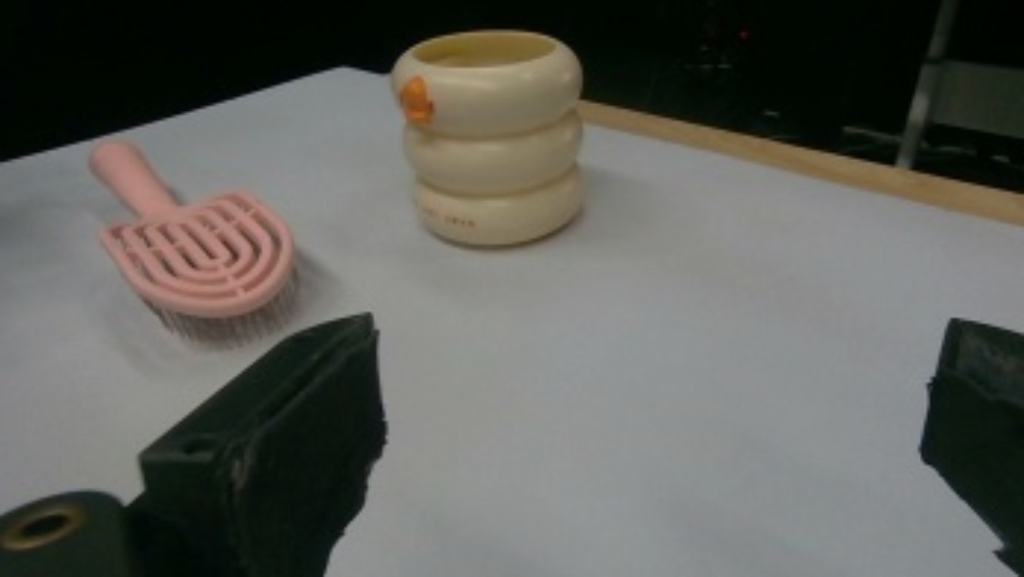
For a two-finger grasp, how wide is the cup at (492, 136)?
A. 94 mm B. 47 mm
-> A
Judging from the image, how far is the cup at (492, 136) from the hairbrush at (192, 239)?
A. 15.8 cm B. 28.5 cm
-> A
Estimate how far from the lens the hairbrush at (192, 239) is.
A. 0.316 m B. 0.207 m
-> A
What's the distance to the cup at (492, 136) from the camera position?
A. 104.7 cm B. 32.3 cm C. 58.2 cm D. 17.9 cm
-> B
